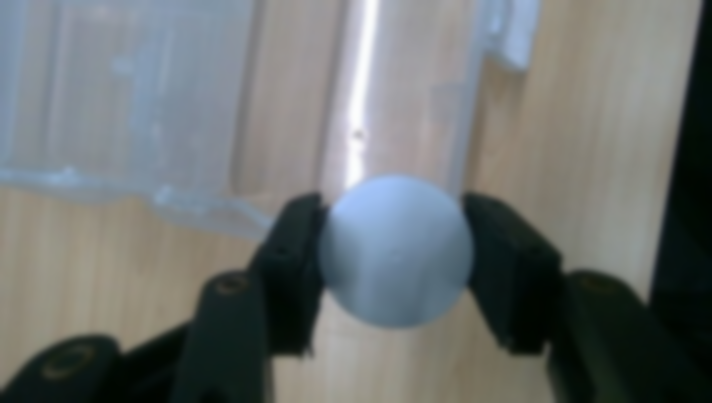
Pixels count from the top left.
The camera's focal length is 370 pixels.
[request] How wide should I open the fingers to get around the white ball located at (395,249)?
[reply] ~0.038m.
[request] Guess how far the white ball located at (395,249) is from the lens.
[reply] ~0.089m.
